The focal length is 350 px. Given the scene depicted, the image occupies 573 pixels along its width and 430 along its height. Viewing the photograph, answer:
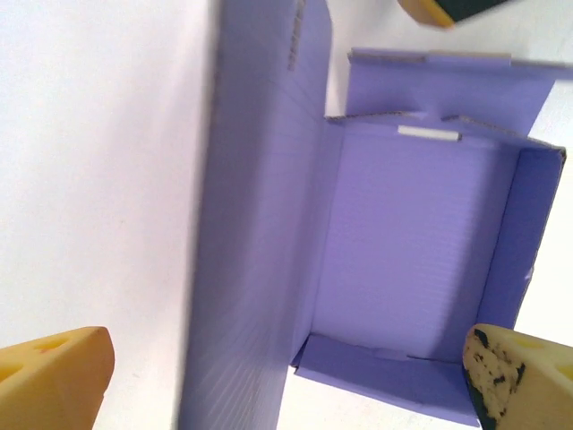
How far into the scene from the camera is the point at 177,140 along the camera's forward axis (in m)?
0.243

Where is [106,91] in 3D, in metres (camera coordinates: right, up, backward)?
(-0.127, 0.088, -0.250)

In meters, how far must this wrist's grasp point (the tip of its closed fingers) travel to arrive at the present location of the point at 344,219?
0.140

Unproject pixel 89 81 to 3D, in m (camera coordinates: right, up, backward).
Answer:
(-0.140, 0.097, -0.252)

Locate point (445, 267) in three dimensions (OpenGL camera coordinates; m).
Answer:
(0.099, -0.032, -0.214)

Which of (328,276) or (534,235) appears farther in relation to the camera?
(328,276)

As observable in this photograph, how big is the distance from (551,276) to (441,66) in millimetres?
136

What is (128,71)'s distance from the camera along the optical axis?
24.3 centimetres

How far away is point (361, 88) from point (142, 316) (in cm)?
22.9

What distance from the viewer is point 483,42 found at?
0.627 ft

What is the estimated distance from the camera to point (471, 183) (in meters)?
0.203

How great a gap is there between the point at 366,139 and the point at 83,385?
0.185 m

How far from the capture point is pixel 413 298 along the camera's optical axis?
0.221m

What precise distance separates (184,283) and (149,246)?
0.124 feet

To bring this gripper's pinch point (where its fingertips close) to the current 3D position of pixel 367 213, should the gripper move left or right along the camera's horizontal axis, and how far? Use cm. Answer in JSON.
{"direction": "right", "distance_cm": 5.1}

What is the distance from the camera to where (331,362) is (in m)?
0.216

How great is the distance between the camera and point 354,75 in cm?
20.9

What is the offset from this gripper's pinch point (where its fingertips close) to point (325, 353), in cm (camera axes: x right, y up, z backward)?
(2.5, -5.4, -13.1)

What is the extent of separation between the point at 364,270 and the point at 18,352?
0.610ft

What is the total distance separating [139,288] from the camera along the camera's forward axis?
269mm

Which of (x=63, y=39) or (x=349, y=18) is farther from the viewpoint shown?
(x=63, y=39)

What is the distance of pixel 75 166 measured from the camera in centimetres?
26.6

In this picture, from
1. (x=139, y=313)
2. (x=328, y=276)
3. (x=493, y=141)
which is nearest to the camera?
(x=493, y=141)

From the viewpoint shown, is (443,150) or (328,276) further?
(328,276)

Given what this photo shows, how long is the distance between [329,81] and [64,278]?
256 millimetres

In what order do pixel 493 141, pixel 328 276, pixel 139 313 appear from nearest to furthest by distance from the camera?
1. pixel 493 141
2. pixel 328 276
3. pixel 139 313

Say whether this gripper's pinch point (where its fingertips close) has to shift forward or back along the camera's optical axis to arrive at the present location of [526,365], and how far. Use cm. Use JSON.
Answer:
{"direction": "back", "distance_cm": 2.4}
